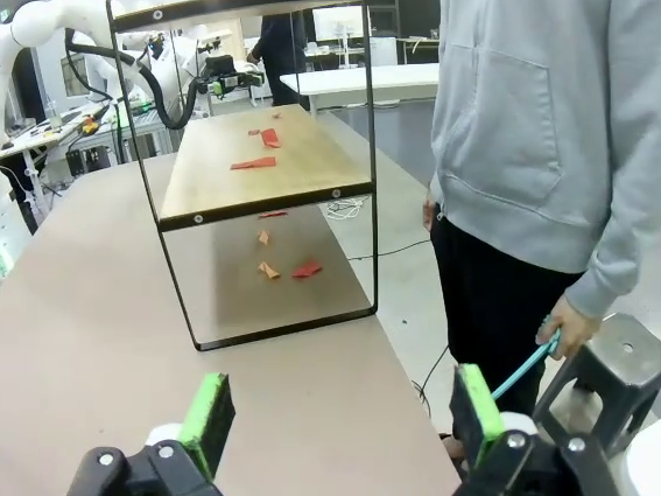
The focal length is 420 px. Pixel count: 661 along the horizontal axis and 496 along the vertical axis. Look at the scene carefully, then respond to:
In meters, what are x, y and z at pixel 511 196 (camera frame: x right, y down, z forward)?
(0.249, -0.071, 0.541)

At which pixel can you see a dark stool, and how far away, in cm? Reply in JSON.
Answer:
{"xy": [610, 376], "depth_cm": 87.7}

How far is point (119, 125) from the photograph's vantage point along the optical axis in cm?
208.0

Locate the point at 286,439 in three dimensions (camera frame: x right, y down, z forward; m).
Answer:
(-0.038, 0.167, 0.341)

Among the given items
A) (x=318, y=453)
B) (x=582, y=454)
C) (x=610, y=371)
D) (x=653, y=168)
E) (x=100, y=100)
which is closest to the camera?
(x=582, y=454)

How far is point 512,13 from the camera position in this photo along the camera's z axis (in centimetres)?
43.4

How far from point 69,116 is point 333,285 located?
2946 mm

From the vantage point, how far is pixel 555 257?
0.524m

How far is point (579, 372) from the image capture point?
0.977 m

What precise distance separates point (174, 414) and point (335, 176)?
0.281 meters

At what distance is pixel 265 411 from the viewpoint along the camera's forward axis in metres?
0.368

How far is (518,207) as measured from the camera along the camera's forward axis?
53.8cm

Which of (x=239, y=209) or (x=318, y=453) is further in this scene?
(x=239, y=209)

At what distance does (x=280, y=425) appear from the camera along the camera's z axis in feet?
1.159

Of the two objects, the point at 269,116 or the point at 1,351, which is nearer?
the point at 1,351

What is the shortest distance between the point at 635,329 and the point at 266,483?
1162mm

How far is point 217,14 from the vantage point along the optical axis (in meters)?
0.300

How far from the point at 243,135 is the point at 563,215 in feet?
1.485
